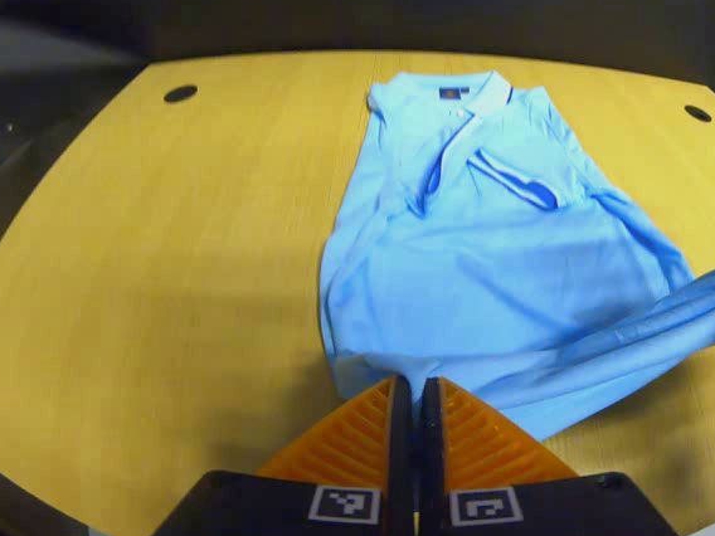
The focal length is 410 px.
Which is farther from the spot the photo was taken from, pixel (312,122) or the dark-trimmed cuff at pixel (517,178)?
Pixel (312,122), I'd say.

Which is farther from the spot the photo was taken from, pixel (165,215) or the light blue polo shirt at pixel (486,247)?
Pixel (165,215), I'd say.

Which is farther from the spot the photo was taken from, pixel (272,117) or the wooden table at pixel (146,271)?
Pixel (272,117), I'd say.

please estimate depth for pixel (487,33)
Around 47.8 cm.

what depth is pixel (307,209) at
Roughly 34.8 cm.

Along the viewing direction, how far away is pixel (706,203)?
That's 31.5 cm.

